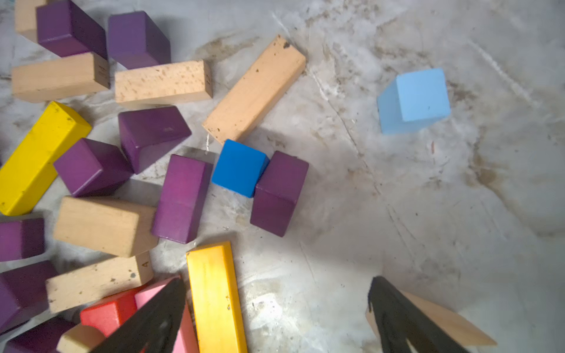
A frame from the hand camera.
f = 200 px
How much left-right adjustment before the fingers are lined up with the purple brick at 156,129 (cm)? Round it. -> Probably 10cm left.
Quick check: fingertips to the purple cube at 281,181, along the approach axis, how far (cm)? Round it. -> Approx. 6cm.
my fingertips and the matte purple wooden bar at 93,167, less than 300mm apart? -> yes
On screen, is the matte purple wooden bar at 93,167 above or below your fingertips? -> In the image, the matte purple wooden bar at 93,167 is above the fingertips.
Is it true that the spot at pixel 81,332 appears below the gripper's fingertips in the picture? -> Yes.
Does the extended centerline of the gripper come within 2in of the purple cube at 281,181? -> yes
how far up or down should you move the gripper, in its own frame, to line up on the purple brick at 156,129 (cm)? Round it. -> It's 5cm up.
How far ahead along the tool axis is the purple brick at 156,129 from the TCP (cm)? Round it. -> The purple brick at 156,129: 9cm.
